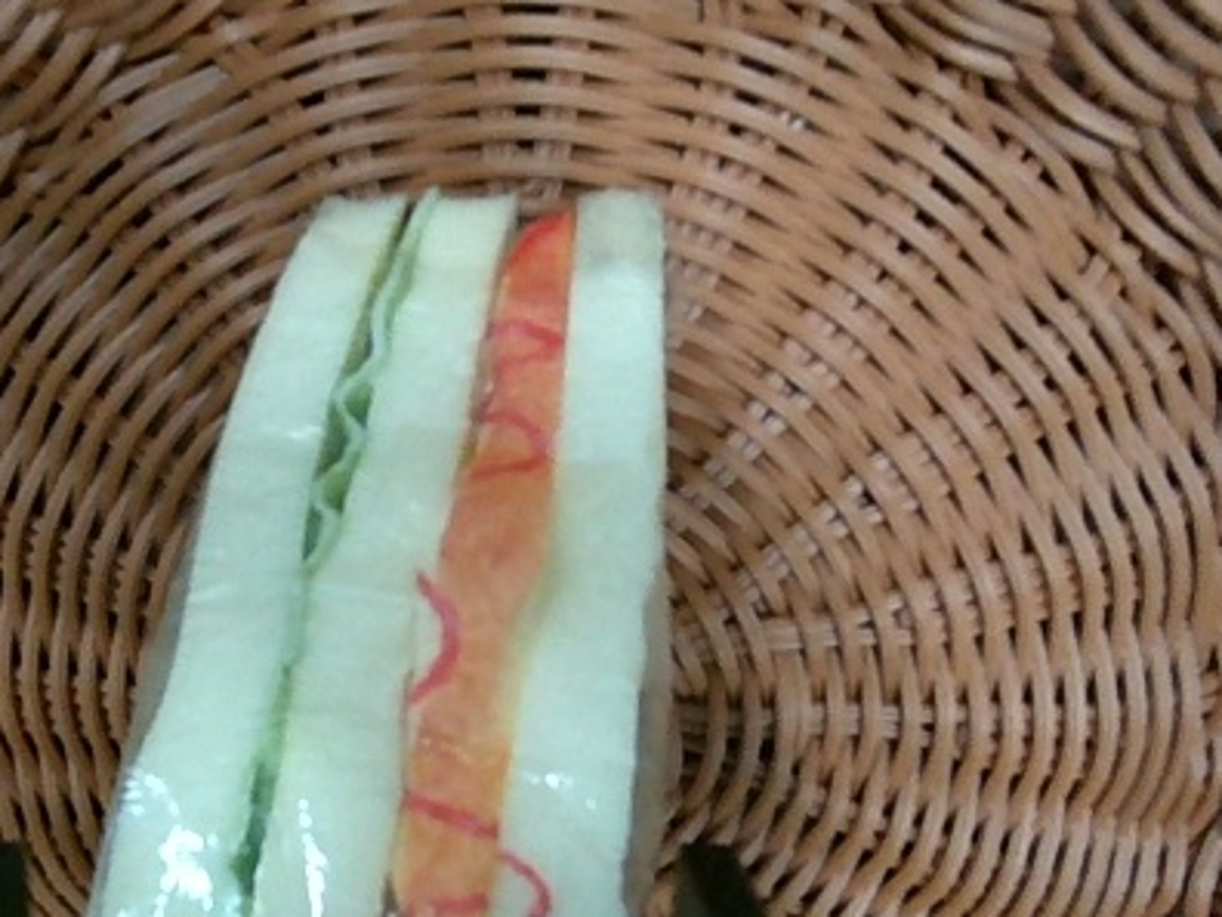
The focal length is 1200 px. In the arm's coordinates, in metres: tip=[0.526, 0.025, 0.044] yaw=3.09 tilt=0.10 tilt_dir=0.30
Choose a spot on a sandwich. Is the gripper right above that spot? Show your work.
Sandwich: pixel (415, 754)
Where the gripper would land: (392, 773)
Gap right in the image ≈ 0.012 m
Gap up in the image ≈ 0.036 m
Image right, in the arm's axes = (cos(yaw), sin(yaw)) = (cos(3.09), sin(3.09)) = (-0.999, 0.052)
Image up, in the arm's axes = (-sin(yaw), cos(yaw)) = (-0.052, -0.999)
Move = gap right × image right + gap up × image up = 0.012 × (-0.999, 0.052) + 0.036 × (-0.052, -0.999) = (-0.014, -0.035) m
New position = tip + move = (0.526, 0.025) + (-0.014, -0.035) = (0.512, -0.010) m
Length of the move = √((-0.014)² + (-0.035)²) = 0.038 m
Lined up (within 0.02 m)? 0.038 ≥ 0.02, so no
